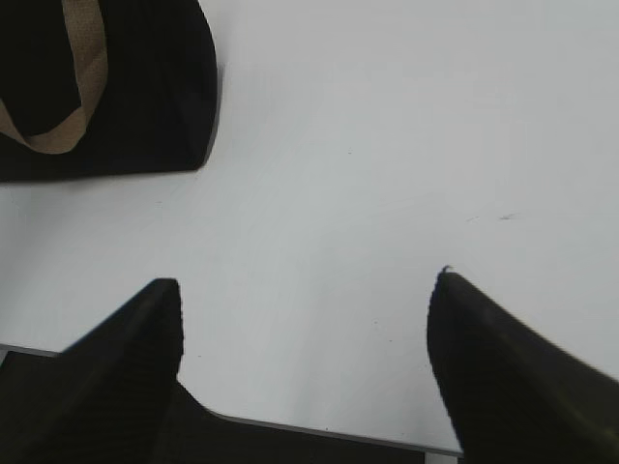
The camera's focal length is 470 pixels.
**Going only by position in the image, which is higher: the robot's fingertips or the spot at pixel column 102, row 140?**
The spot at pixel column 102, row 140.

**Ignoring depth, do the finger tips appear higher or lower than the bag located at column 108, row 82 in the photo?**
Lower.

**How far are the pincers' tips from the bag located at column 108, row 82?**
12.0 in.

